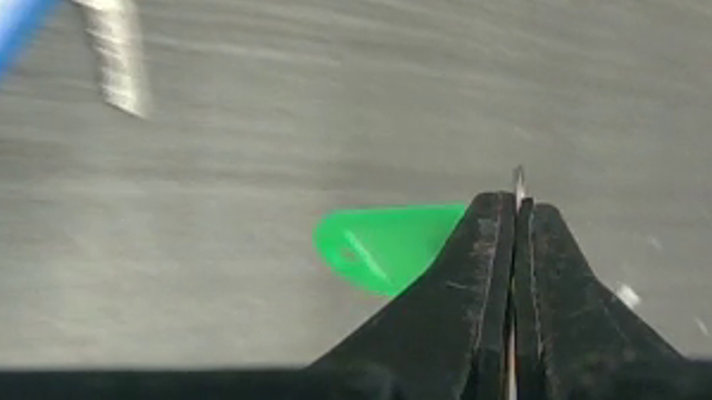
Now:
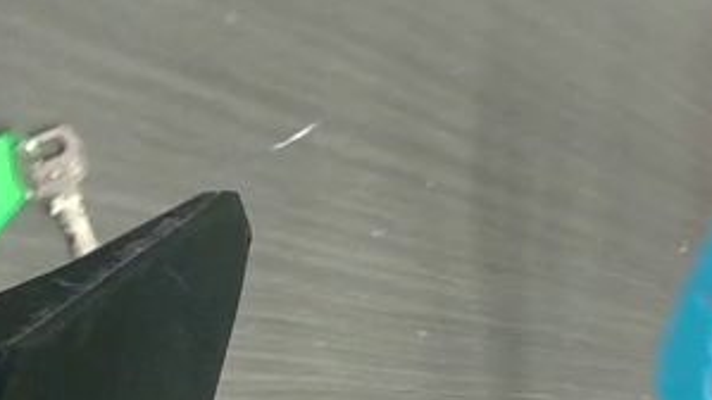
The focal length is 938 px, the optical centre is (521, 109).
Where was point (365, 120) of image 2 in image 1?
out of view
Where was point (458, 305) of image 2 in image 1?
out of view
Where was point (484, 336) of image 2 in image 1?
[626, 5]
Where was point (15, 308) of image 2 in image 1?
on the gripper
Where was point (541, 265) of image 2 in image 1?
out of view
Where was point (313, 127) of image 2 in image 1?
out of view
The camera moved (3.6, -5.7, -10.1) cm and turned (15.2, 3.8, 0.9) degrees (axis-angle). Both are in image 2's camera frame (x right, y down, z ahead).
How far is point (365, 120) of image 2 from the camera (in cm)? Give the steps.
Same point in image 1: out of view, so can't triangulate
Estimated depth ~ 42.6 cm
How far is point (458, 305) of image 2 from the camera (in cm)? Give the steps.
Same point in image 1: out of view, so can't triangulate
Estimated depth ~ 46.0 cm
